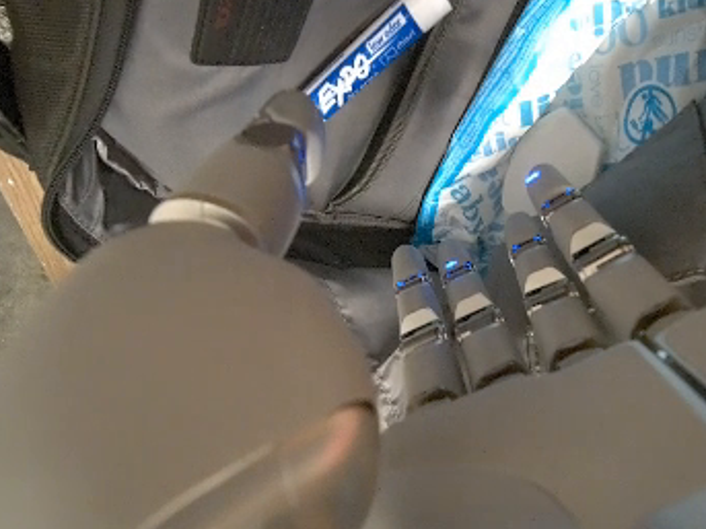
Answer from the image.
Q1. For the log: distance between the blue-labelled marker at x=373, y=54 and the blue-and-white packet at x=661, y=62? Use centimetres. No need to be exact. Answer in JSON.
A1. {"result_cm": 14}

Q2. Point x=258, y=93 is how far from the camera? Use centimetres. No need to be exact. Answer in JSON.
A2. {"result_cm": 23}

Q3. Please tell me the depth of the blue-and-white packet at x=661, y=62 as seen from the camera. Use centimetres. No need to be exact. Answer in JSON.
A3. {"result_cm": 20}

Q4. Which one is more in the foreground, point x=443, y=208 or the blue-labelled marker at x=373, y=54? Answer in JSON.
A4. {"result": "blue-labelled marker at x=373, y=54"}

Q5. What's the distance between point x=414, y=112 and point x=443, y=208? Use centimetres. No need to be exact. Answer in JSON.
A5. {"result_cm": 7}

